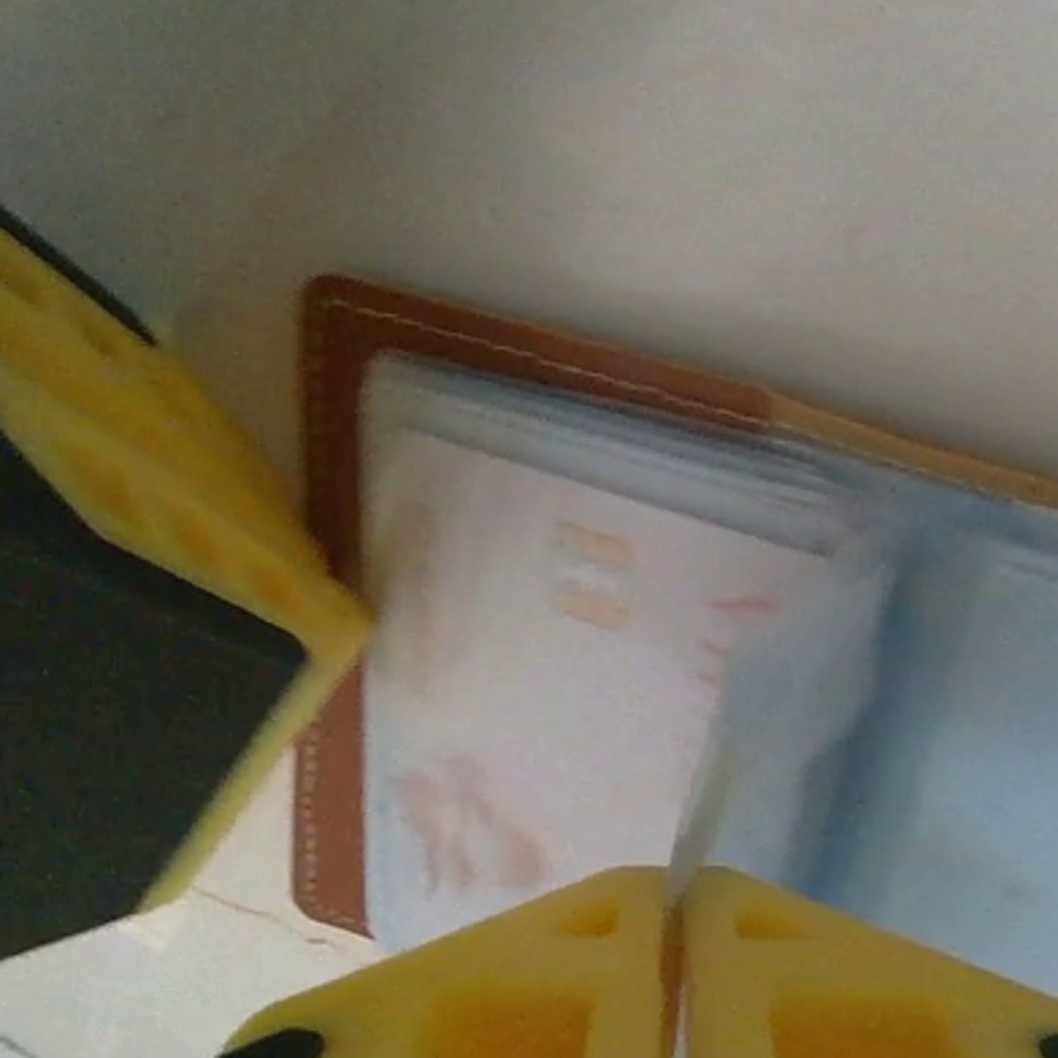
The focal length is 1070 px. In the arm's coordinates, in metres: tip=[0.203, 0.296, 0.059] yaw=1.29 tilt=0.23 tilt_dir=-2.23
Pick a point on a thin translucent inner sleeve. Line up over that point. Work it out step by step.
Thin translucent inner sleeve: at (791, 685)
Where the gripper would land: (744, 702)
Offset right in the picture ≈ 0.005 m
Offset up in the picture ≈ 0.003 m
Picture right, in the arm's axes = (cos(yaw), sin(yaw)) = (cos(1.29), sin(1.29)) = (0.277, 0.961)
Picture up, in the arm's axes = (-sin(yaw), cos(yaw)) = (-0.961, 0.277)
Move = offset right × picture right + offset up × picture up = 0.005 × (0.277, 0.961) + 0.003 × (-0.961, 0.277) = (-0.001, 0.006) m
Target = tip + move = (0.203, 0.296) + (-0.001, 0.006) = (0.202, 0.302) m
Length of the move = √((-0.001)² + 0.006²) = 0.006 m
Lined up before the move (within 0.02 m)? 0.006 < 0.02, so yes
